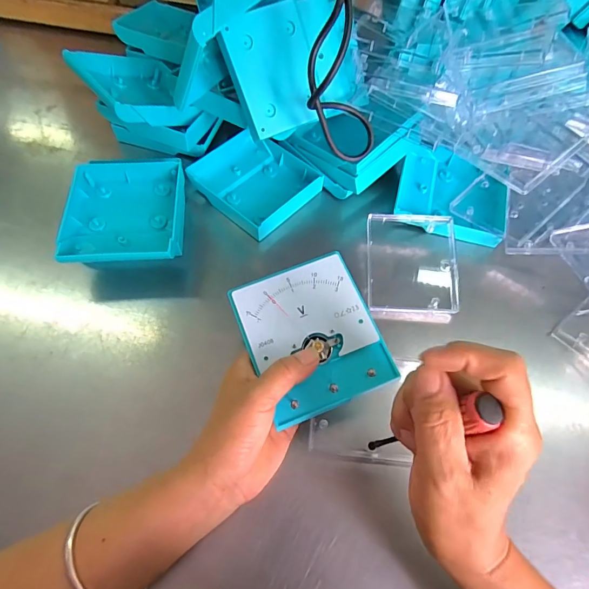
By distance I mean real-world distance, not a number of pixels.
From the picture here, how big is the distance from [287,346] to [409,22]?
0.378 m

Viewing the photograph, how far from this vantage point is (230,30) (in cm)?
34.2

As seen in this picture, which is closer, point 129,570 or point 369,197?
point 129,570

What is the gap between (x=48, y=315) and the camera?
36.0 centimetres

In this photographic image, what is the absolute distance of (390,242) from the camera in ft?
1.420

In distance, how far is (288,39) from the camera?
360mm

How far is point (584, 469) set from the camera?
0.320 meters

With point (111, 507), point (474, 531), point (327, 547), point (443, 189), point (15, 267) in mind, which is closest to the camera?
point (474, 531)

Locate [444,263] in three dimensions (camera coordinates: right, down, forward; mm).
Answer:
(148, -30, 390)

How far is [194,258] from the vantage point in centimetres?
41.4

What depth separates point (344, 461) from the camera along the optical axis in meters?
0.317

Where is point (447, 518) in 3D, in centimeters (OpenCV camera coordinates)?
(7.6, 11.1, 19.6)

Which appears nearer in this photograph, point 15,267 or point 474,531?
point 474,531

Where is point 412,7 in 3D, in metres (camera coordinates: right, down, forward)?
(0.125, -0.304, 0.419)

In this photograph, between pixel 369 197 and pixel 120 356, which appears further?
pixel 369 197

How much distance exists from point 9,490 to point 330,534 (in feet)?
0.810

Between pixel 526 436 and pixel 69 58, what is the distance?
50.6 centimetres

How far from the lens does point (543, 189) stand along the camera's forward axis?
424 mm

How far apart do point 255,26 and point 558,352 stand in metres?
0.403

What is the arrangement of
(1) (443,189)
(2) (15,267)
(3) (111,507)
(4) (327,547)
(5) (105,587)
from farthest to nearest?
(1) (443,189), (2) (15,267), (4) (327,547), (3) (111,507), (5) (105,587)

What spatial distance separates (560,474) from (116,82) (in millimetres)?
566

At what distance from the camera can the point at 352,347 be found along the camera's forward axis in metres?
0.297

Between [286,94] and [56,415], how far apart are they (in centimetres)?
34.5
